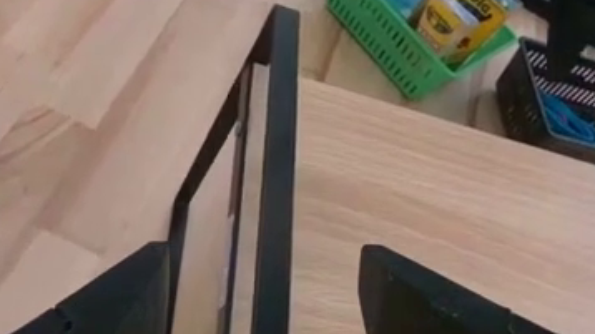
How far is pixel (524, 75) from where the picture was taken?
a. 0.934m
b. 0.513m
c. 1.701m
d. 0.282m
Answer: b. 0.513m
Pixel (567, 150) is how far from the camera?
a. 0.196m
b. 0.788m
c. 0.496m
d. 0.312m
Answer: c. 0.496m
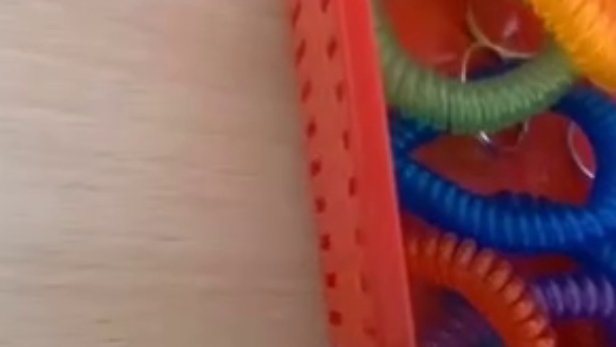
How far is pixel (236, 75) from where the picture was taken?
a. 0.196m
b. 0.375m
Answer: a. 0.196m
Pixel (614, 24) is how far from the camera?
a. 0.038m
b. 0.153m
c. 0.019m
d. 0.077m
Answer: b. 0.153m
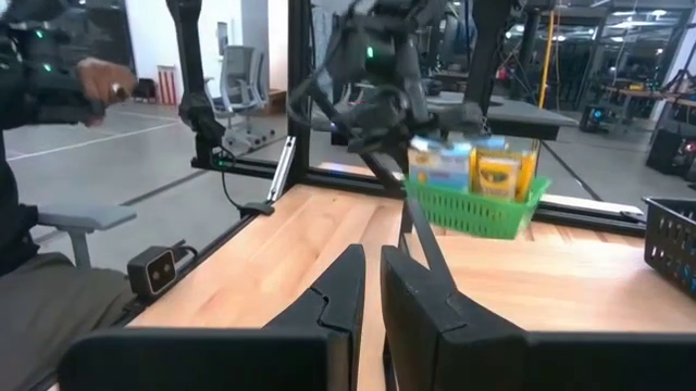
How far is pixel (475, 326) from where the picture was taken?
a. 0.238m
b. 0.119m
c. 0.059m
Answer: c. 0.059m
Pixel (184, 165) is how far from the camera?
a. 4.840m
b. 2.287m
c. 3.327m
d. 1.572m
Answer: c. 3.327m
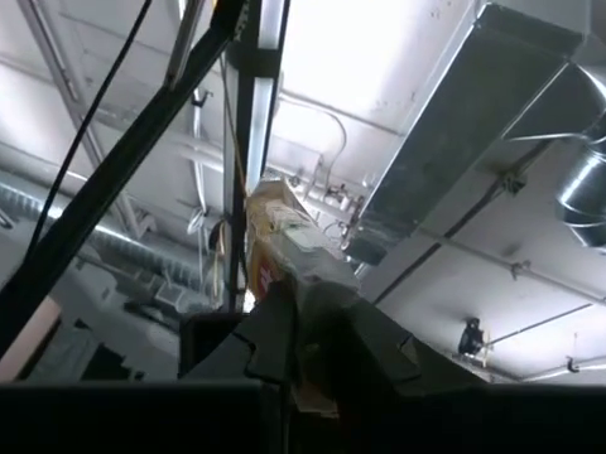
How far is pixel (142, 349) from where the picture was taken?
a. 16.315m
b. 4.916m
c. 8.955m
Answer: b. 4.916m
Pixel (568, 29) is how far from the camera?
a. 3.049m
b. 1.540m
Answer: b. 1.540m
